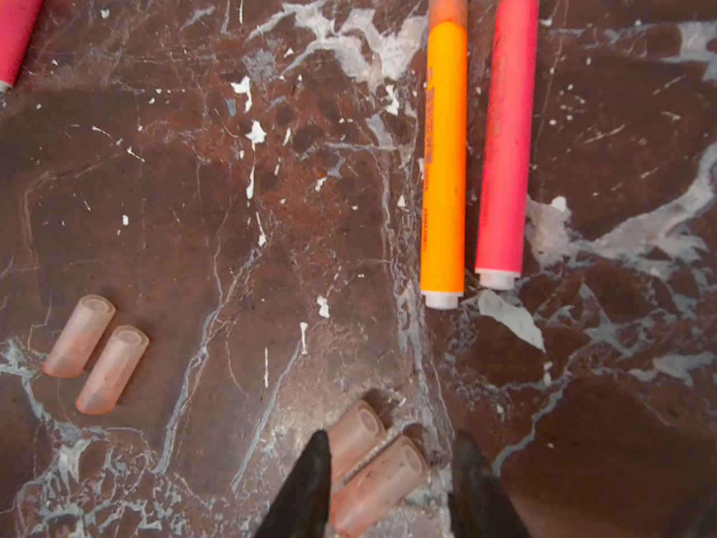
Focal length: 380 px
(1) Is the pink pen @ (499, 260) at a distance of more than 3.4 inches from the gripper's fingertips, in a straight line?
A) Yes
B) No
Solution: B) No
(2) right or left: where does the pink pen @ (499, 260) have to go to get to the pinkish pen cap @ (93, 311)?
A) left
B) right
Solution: A) left
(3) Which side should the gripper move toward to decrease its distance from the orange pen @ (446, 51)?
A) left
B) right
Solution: B) right
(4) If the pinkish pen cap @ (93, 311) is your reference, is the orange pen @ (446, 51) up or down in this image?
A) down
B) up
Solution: B) up
